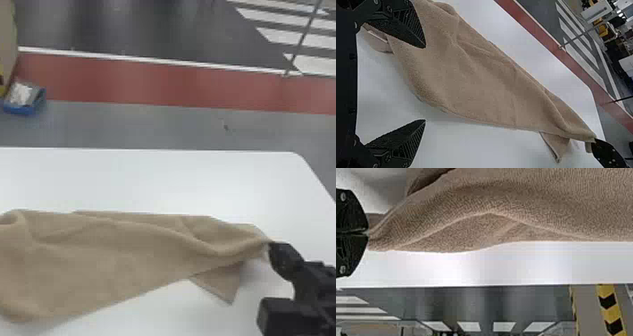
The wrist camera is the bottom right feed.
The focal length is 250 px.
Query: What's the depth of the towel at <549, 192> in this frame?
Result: 23.5cm
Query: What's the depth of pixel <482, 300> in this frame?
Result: 436.5cm
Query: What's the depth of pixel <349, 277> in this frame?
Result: 49.5cm
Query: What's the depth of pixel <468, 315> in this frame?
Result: 567.9cm
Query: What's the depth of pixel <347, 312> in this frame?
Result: 521.6cm
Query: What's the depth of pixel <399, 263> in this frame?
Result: 43.0cm
